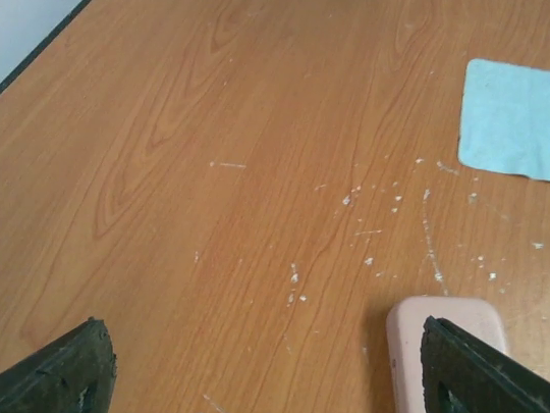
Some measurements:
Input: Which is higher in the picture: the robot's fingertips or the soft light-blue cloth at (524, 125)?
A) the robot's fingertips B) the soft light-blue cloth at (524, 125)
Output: B
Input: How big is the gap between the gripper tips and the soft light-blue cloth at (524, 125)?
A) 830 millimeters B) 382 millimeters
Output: B
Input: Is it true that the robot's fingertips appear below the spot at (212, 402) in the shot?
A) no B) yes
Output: A
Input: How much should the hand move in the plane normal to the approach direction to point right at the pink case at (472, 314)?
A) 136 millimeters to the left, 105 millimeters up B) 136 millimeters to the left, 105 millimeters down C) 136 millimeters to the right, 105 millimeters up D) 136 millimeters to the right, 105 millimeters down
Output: D
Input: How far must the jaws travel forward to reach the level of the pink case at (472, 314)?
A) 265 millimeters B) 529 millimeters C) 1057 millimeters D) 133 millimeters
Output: D
